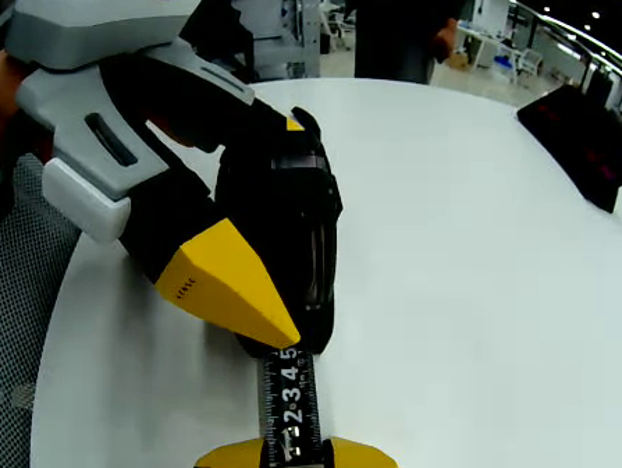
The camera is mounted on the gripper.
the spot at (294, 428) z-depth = 3.8 inches.
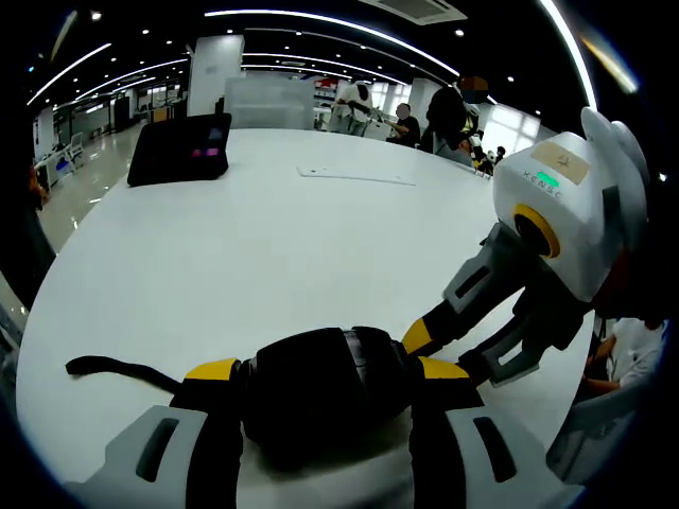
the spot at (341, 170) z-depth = 20.1 inches.
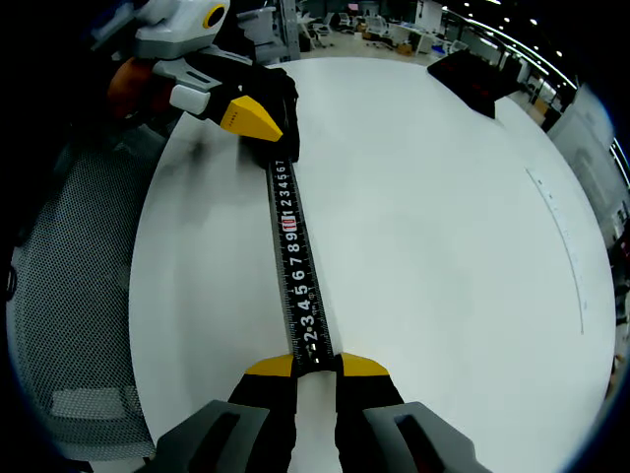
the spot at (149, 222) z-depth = 7.1 inches.
